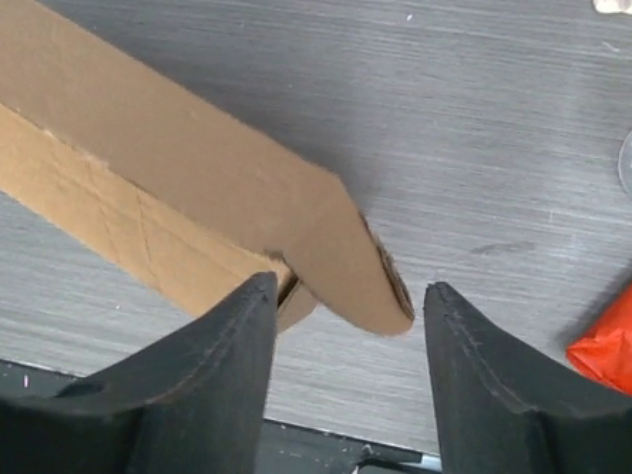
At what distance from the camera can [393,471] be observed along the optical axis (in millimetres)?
386

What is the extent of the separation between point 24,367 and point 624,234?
0.437m

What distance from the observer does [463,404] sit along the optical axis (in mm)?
97

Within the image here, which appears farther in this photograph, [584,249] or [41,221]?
[41,221]

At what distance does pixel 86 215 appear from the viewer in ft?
0.694

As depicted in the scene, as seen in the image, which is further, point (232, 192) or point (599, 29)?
point (599, 29)

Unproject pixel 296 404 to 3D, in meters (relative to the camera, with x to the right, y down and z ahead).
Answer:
(-0.013, 0.119, 0.399)

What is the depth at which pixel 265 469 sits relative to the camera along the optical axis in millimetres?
406

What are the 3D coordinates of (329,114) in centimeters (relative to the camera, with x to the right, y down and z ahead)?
(1.0, -8.3, 37.5)

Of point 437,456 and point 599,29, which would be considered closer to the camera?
point 599,29

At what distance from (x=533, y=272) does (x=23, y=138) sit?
29.9 centimetres

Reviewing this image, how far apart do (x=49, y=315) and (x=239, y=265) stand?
0.299 meters

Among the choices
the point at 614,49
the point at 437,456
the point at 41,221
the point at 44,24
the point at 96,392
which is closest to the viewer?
the point at 96,392

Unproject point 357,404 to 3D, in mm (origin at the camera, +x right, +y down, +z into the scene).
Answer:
(30, 117, 392)

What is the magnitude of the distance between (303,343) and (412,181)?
0.136 meters

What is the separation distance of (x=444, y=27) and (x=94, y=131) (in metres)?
0.249

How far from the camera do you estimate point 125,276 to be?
0.413 meters

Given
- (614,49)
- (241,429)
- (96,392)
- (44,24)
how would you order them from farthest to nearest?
(614,49), (44,24), (241,429), (96,392)

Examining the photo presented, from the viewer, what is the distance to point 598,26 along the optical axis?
33.9 cm

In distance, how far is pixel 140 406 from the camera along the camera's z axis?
6.5 cm

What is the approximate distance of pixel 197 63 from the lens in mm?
387

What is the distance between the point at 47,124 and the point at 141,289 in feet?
0.769

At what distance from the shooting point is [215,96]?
0.387 m
